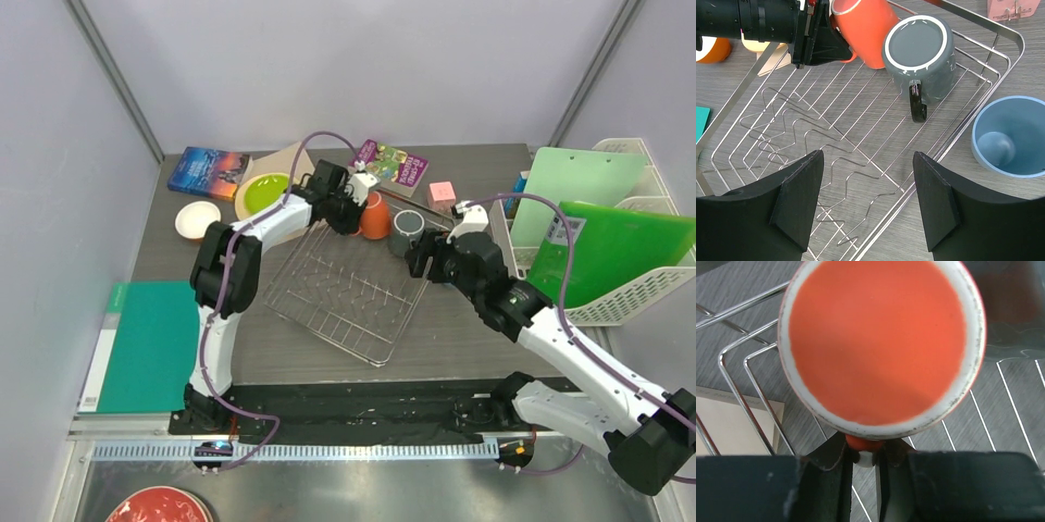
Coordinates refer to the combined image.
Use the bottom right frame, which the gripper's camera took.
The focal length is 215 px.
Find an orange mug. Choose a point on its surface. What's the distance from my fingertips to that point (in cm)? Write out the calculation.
Where the fingertips would meet: at (866, 418), depth ≈ 14.9 cm
Orange mug: at (878, 337), depth ≈ 8.2 cm
Forward = object depth - fingertip depth = 8.2 - 14.9 = -6.7 cm
Right of the fingertips ≈ 0.6 cm
Down from the fingertips ≈ -3.9 cm
Straight-line distance = √(forward² + right² + down²) = √((-6.7)² + 0.6² + (-3.9)²) = 7.8 cm
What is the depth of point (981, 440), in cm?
20.5
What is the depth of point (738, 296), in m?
0.17
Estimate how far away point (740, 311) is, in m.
0.17
